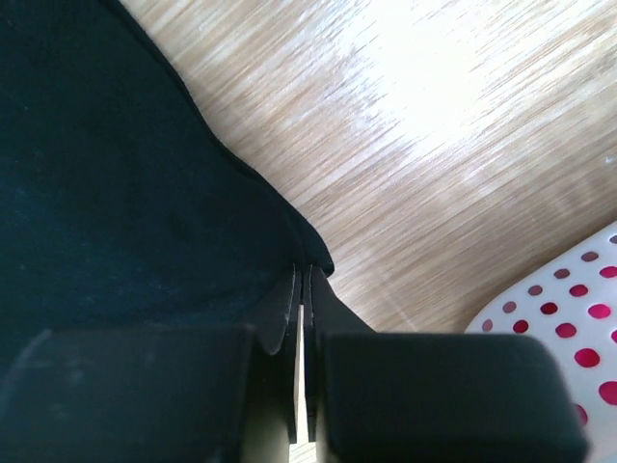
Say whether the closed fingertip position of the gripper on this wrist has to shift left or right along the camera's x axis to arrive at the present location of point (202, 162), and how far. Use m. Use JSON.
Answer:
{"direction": "left", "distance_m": 0.033}

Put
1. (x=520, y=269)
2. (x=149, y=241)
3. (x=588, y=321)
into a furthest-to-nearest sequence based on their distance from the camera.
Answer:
(x=520, y=269), (x=149, y=241), (x=588, y=321)

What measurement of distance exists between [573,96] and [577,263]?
0.193 feet

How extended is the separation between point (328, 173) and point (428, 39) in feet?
0.173

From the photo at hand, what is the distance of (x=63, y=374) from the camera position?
32 mm

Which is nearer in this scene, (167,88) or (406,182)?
(167,88)

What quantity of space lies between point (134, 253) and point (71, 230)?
0.075ft

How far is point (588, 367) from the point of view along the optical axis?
105 mm

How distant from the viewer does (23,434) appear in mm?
30

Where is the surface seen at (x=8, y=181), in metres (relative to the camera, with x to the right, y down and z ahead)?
(-0.101, -0.017, 0.126)

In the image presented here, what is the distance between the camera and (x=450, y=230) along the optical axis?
0.487 feet

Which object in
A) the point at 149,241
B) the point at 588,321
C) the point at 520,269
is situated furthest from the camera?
the point at 520,269

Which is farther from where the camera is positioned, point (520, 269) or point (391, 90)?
point (520, 269)

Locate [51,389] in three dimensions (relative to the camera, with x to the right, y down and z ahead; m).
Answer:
(-0.022, 0.013, 0.032)

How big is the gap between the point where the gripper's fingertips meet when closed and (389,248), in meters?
0.036

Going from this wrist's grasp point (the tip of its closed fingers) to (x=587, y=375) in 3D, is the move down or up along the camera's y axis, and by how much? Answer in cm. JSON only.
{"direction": "down", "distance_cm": 2.2}

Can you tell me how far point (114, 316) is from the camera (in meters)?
0.154

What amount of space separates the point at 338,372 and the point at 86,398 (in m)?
0.021

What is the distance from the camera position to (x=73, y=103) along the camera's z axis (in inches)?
4.56

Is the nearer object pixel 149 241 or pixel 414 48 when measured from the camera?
pixel 414 48

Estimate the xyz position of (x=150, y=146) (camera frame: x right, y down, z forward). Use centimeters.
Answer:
(-5.2, -2.8, 12.3)

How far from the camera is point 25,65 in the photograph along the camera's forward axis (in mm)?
110

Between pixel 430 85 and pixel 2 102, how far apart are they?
0.134 meters

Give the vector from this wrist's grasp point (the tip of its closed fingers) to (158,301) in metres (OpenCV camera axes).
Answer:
(-0.058, 0.010, 0.003)

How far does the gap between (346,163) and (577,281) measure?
9.0 cm

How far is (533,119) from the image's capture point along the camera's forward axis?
0.428 feet

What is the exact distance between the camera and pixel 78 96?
0.115m
